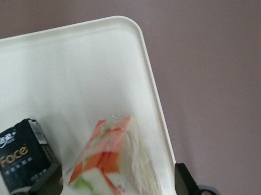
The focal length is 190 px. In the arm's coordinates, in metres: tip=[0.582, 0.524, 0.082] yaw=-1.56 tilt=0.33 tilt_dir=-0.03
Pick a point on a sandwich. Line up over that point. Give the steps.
Sandwich: pixel (110, 169)
Where the gripper would land: (120, 165)
Offset right in the image ≈ -0.008 m
Offset up in the image ≈ -0.002 m
Image right, in the arm's axes = (cos(yaw), sin(yaw)) = (cos(-1.56), sin(-1.56)) = (0.011, -1.000)
Image up, in the arm's axes = (-sin(yaw), cos(yaw)) = (1.000, 0.011)
Move = offset right * image right + offset up * image up = -0.008 * (0.011, -1.000) + (-0.002) * (1.000, 0.011) = (-0.002, 0.008) m
Target = tip + move = (0.582, 0.524) + (-0.002, 0.008) = (0.580, 0.532) m
Distance to move = sqrt((-0.002)^2 + 0.008^2) = 0.008 m
Lined up before the move (within 0.02 m)? 0.008 < 0.02, so yes
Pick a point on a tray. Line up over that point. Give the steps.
Tray: pixel (70, 79)
Where the gripper would land: (120, 165)
Offset right in the image ≈ -0.074 m
Offset up in the image ≈ 0.104 m
Image right, in the arm's axes = (cos(yaw), sin(yaw)) = (cos(-1.56), sin(-1.56)) = (0.011, -1.000)
Image up, in the arm's axes = (-sin(yaw), cos(yaw)) = (1.000, 0.011)
Move = offset right * image right + offset up * image up = -0.074 * (0.011, -1.000) + 0.104 * (1.000, 0.011) = (0.103, 0.075) m
Target = tip + move = (0.582, 0.524) + (0.103, 0.075) = (0.685, 0.599) m
Distance to move = sqrt(0.103^2 + 0.075^2) = 0.127 m
Lined up before the move (within 0.02 m)? 0.127 >= 0.02, so no
